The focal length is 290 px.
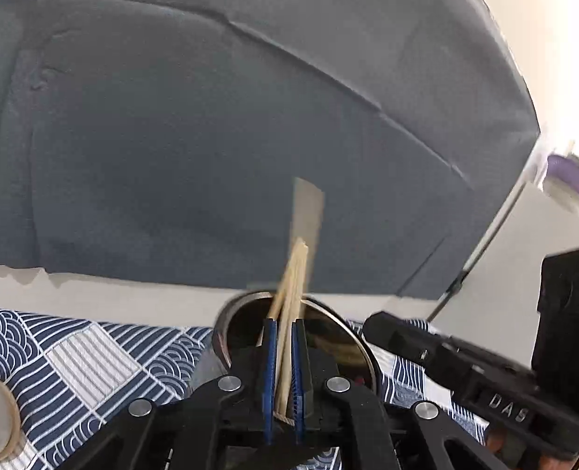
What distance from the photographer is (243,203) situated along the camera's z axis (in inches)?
13.00

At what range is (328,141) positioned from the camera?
12.79 inches

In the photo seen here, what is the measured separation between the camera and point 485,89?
0.38 m

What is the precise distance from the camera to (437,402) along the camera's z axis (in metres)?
0.39

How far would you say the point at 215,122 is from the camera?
260 mm

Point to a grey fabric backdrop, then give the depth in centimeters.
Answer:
[214, 139], 27.0 centimeters

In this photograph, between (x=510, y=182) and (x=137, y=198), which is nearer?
(x=137, y=198)

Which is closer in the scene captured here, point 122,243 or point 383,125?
point 122,243

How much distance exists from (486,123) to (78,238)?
26.51 inches

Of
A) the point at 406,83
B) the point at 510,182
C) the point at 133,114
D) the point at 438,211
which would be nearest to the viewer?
the point at 133,114

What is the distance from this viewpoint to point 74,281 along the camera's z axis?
0.28 meters

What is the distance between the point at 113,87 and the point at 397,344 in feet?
0.97

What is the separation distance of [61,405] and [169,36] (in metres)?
0.34

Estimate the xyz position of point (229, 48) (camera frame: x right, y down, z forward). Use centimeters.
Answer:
(-5.4, -17.3, 22.1)

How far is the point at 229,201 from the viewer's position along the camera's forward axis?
32.0 cm

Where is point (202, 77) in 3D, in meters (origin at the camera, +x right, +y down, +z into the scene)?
(-0.078, -0.147, 0.228)

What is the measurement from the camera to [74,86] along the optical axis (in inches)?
6.97

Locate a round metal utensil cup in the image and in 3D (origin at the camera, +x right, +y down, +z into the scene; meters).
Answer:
(344, 340), at (0.038, 0.071, 0.185)

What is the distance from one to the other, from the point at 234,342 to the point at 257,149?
0.20 m
